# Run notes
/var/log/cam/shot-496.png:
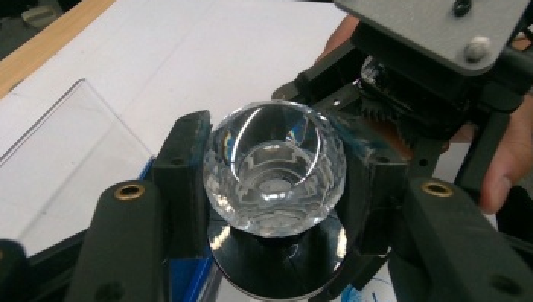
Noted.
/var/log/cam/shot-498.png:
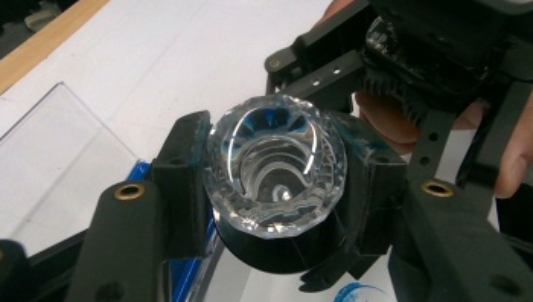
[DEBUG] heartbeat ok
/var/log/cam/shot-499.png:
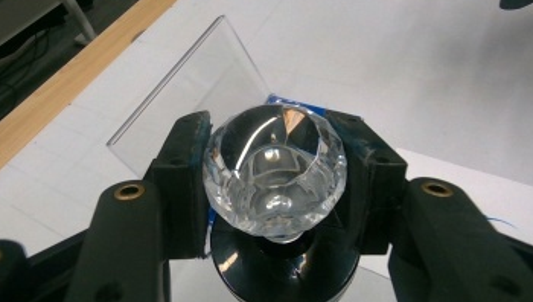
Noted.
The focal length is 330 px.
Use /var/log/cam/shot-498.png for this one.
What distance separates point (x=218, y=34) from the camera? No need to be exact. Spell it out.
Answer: Four hundred seventeen millimetres
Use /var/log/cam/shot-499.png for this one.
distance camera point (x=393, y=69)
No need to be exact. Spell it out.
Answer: Three hundred twenty-eight millimetres
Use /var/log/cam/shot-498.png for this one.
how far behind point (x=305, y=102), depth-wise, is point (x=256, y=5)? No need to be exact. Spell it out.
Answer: Three hundred sixty millimetres
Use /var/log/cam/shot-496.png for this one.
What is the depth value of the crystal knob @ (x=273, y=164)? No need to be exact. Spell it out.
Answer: One hundred millimetres
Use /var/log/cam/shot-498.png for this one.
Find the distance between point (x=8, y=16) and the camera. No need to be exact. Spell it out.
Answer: One thousand seven hundred seventy-one millimetres
